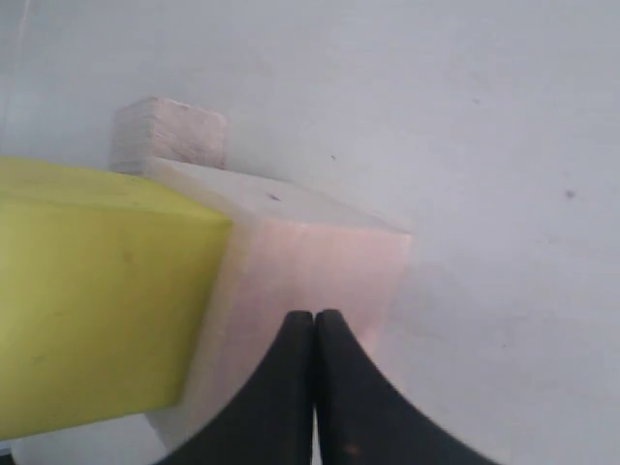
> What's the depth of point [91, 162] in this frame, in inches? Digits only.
17.6
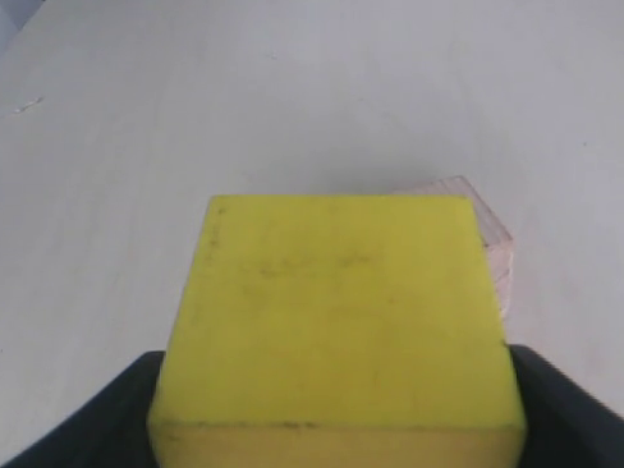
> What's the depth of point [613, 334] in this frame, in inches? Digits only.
10.8
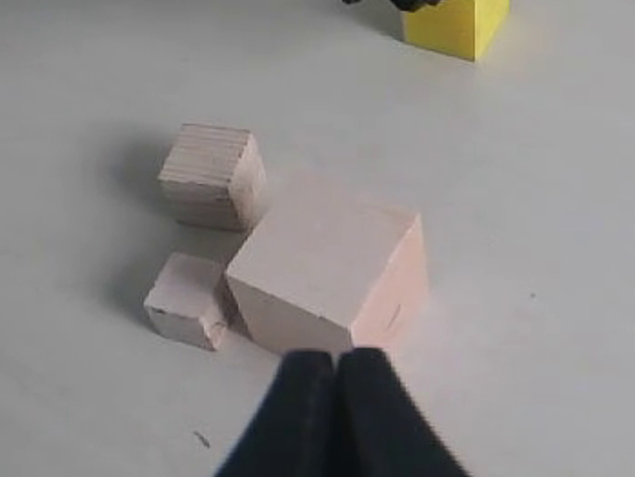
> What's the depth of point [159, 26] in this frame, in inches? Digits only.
28.8
